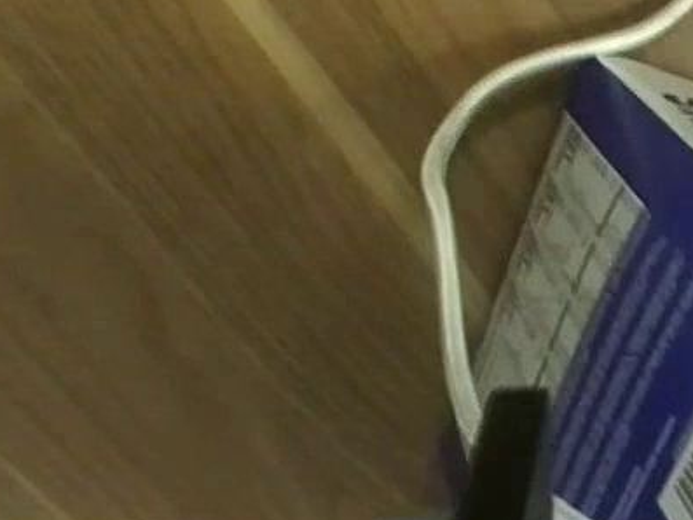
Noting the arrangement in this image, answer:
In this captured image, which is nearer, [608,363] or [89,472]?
[608,363]

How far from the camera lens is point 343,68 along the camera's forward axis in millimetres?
431

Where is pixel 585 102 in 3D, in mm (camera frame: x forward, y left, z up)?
(411, -77, 52)

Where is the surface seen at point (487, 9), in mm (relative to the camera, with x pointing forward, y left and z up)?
(428, -47, 84)

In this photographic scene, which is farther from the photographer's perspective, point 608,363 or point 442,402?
point 442,402

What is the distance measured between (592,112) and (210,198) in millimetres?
129

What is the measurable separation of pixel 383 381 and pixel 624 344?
0.15 metres

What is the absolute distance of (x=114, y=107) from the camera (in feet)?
1.41

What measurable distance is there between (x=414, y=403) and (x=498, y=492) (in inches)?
13.71

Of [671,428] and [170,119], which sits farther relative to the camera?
[170,119]

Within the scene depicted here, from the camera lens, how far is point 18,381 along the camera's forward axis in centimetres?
46.1

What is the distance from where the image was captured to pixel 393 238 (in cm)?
45.3

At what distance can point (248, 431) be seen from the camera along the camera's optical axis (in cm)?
47.5

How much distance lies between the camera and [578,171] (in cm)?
39.6

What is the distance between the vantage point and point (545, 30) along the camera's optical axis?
431 mm

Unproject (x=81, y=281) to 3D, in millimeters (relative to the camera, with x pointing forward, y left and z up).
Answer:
(451, 83, -7)

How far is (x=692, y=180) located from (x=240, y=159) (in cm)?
16.9

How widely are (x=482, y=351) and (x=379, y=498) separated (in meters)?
0.08

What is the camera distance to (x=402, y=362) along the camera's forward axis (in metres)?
0.47

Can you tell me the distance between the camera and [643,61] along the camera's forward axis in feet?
1.43

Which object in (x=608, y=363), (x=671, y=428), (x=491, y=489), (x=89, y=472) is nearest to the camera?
(x=491, y=489)

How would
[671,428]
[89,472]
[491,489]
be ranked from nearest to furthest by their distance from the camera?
1. [491,489]
2. [671,428]
3. [89,472]
